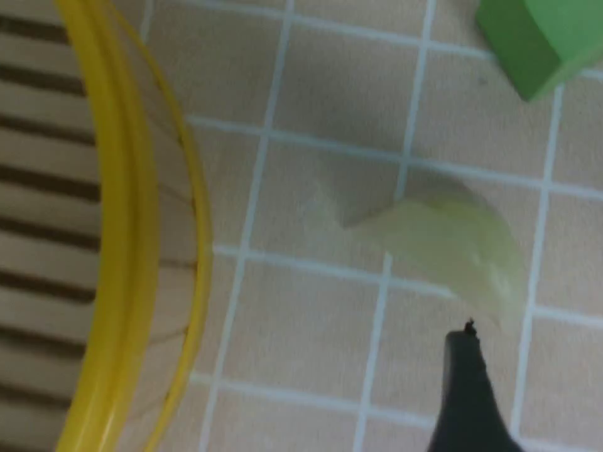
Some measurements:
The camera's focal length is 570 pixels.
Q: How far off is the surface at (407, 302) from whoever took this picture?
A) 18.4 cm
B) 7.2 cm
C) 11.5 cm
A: A)
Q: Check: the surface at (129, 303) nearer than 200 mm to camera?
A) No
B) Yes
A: B)
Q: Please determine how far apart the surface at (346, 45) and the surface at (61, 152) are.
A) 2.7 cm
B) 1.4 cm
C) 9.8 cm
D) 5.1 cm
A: C)
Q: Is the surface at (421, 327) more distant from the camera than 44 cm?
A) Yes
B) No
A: B)
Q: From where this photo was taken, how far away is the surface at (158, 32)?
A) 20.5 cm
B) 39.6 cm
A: A)
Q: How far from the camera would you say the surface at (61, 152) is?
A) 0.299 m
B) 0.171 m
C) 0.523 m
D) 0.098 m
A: B)
